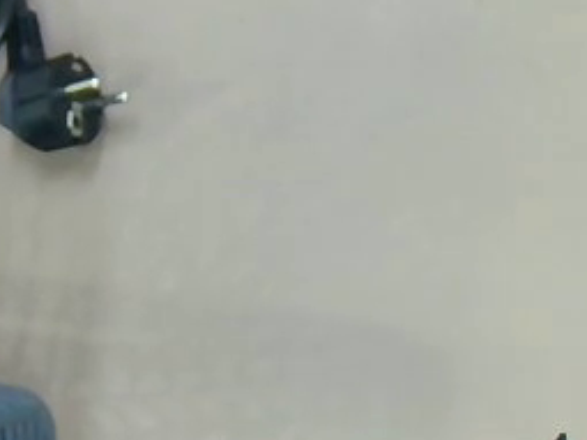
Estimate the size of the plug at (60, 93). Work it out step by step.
Real size ≈ 3.9 cm
Edge pixels: (24, 140), (85, 62)
Size in pixels = √((85 − 24)² + (140 − 62)²) = 99 px
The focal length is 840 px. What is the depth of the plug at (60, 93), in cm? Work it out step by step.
Depth = focal length × real size / size in pixels = 840 × 3.9 / 99 = 33.1 cm
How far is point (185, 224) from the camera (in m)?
0.335
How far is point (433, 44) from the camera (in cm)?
33.1
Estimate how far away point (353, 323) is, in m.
0.333
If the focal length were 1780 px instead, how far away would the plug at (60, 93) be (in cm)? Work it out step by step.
Depth = focal length × real size / size in pixels = 1780 × 3.9 / 99 = 70.1 cm
